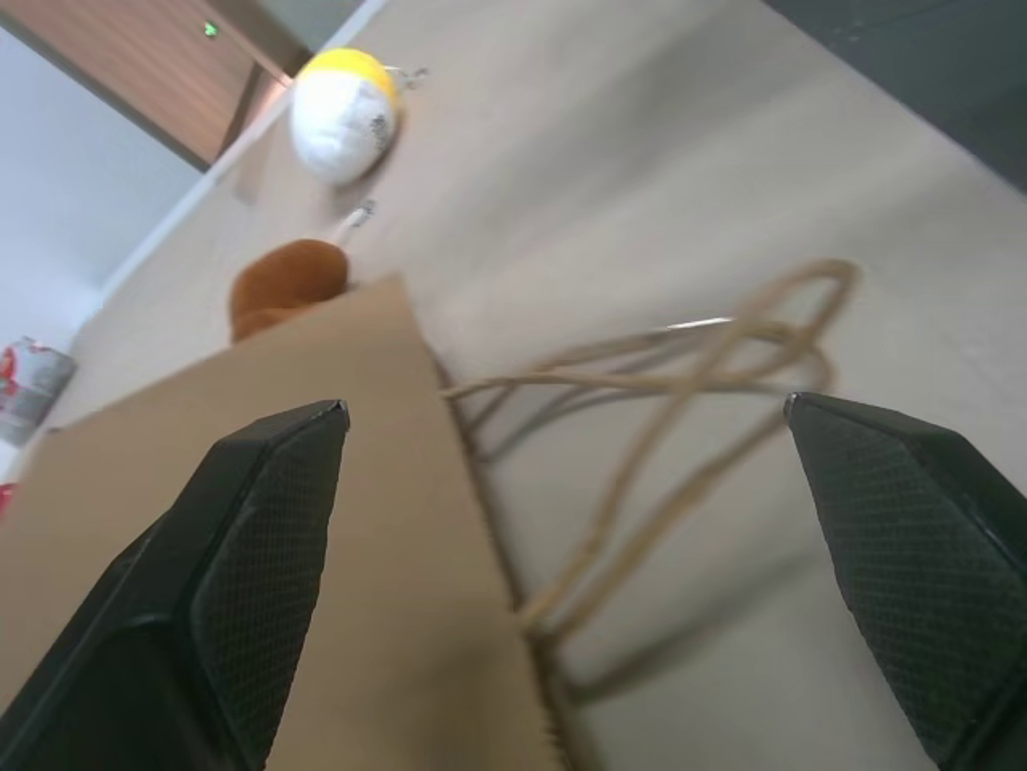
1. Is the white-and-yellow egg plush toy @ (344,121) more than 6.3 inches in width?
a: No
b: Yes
a
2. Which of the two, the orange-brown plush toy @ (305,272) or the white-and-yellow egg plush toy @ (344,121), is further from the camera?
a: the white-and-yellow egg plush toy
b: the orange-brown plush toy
a
